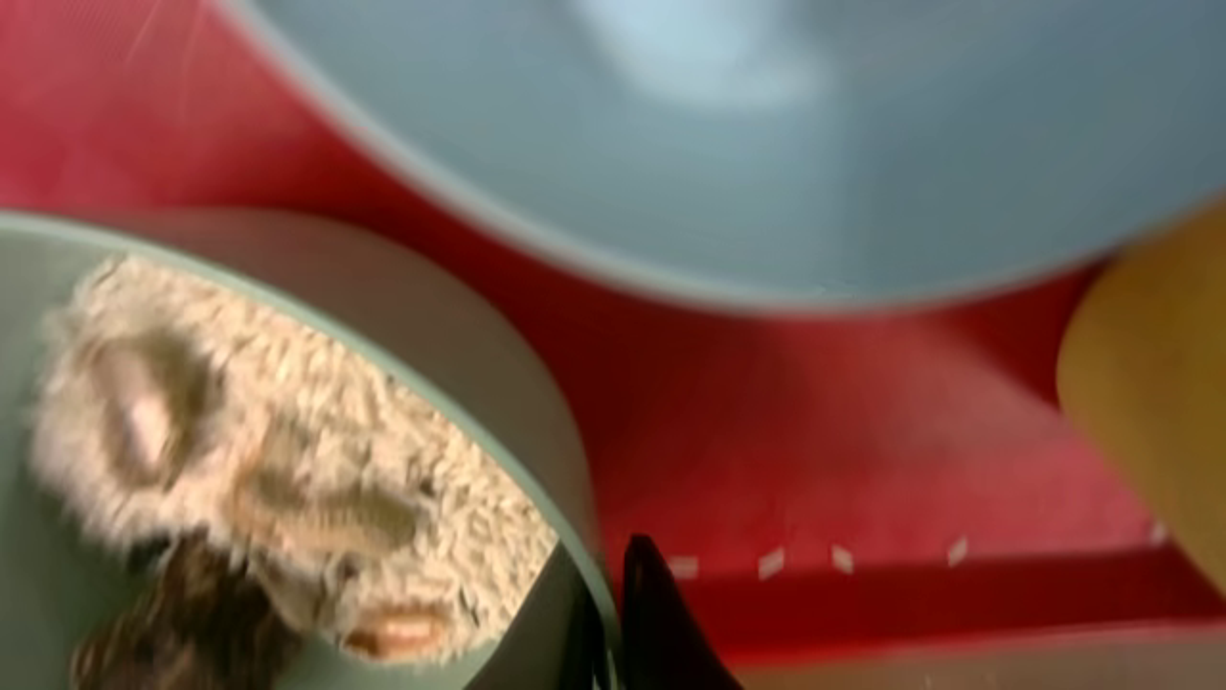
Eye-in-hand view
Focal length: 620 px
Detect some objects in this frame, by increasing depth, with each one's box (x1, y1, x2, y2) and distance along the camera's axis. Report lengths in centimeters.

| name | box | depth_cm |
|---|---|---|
| rice | [31, 257, 556, 661] | 10.3 |
| brown meat piece | [71, 535, 303, 690] | 10.5 |

